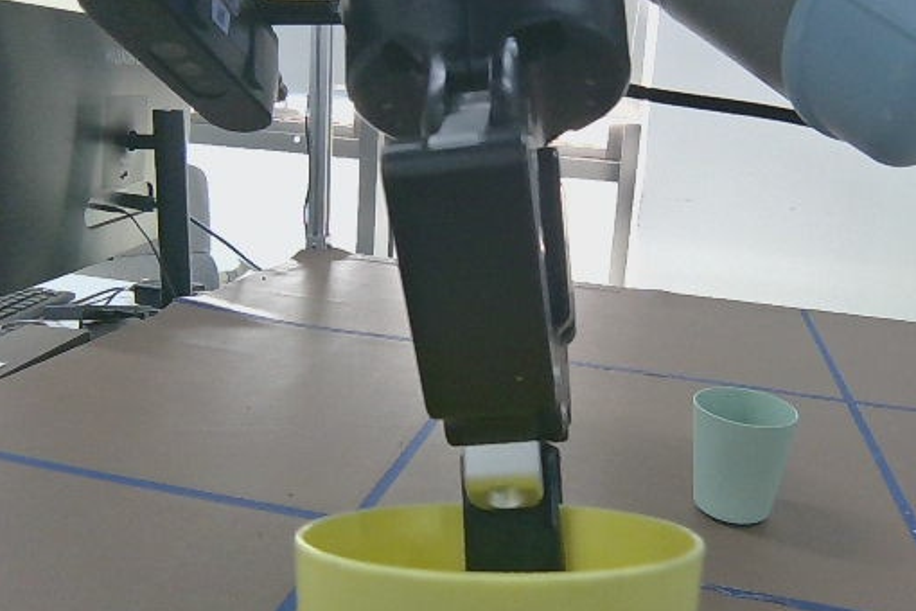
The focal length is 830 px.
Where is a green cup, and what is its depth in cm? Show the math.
Position in the image: (742, 426)
Opposite edges: (745, 389), (745, 523)
Apparent size = 523 − 389 = 134 px
True size ≈ 10.1 cm
Depth = focal length × true size ÷ apparent size = 830 × 10.1 ÷ 134 = 62.6 cm
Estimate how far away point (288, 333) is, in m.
0.97
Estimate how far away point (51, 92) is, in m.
0.93
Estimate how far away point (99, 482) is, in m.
0.60
